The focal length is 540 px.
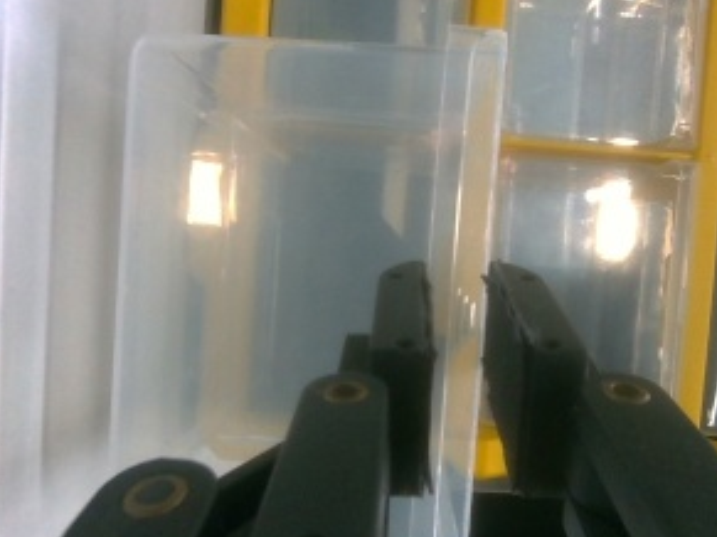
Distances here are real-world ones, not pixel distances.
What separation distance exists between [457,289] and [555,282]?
0.150 meters

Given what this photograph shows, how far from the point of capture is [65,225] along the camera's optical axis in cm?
14.3

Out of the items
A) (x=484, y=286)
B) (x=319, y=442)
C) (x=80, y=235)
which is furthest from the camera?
(x=80, y=235)

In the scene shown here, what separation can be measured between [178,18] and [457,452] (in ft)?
0.583

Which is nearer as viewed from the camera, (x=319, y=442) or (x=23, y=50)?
(x=319, y=442)

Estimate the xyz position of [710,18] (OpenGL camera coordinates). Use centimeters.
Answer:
(14.1, 10.0, -20.0)

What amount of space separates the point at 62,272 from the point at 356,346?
9.4 cm

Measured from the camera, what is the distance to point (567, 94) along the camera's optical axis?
0.711 feet

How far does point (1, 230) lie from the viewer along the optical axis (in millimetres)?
122

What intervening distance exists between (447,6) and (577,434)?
0.639 feet

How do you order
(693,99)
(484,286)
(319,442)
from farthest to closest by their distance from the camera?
(693,99) > (484,286) > (319,442)

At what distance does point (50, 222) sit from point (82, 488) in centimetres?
7.1

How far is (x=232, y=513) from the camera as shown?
2.47 inches

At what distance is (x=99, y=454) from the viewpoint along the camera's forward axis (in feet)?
0.537

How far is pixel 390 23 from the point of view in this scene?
22.1cm

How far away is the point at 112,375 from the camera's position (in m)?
0.168

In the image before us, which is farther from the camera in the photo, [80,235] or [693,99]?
[693,99]

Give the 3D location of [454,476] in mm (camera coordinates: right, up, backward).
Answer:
(16, -35, -89)

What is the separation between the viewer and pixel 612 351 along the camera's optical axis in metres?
0.217

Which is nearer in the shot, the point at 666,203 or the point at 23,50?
the point at 23,50

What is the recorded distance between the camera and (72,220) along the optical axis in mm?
146

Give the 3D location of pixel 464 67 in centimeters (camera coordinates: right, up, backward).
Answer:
(1.7, 3.1, -8.2)

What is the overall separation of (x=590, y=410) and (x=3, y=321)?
12.3cm
